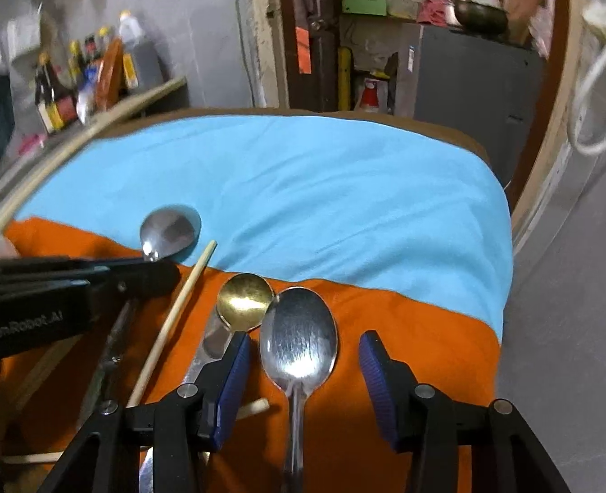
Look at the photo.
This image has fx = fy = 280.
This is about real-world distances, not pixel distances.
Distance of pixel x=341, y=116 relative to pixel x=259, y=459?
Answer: 9.5 in
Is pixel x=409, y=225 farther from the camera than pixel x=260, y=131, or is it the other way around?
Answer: Pixel x=260, y=131
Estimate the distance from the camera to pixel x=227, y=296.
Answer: 5.2 in
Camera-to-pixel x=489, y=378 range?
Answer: 4.1 in
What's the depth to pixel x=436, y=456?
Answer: 1.7 in
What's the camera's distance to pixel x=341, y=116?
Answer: 8.5 in
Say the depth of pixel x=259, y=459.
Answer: 3.4 in
